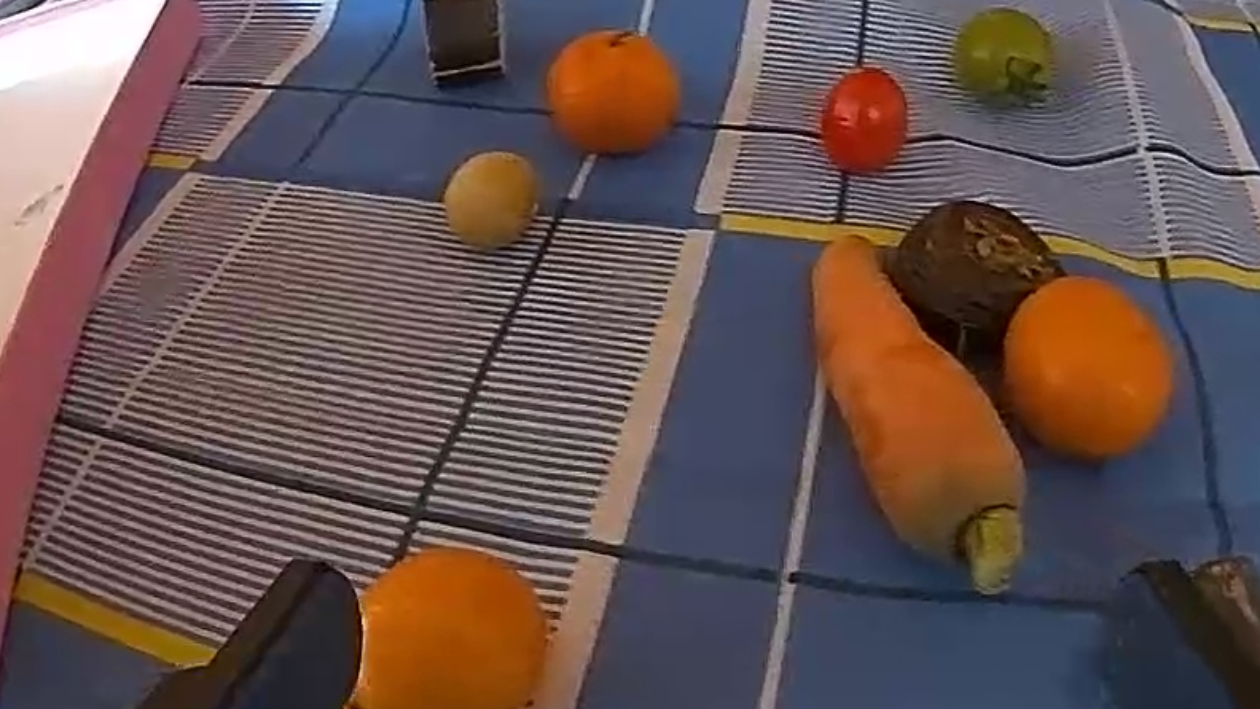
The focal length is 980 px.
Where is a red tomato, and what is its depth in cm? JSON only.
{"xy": [862, 117], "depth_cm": 26.9}
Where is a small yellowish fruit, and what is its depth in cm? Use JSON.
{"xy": [491, 196], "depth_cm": 24.9}
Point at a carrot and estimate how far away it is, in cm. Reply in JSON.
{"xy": [910, 408], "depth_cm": 18.9}
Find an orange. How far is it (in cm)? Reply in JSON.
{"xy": [1085, 368], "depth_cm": 19.3}
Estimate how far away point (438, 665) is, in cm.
14.7
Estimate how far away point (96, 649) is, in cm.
16.5
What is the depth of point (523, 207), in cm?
25.2
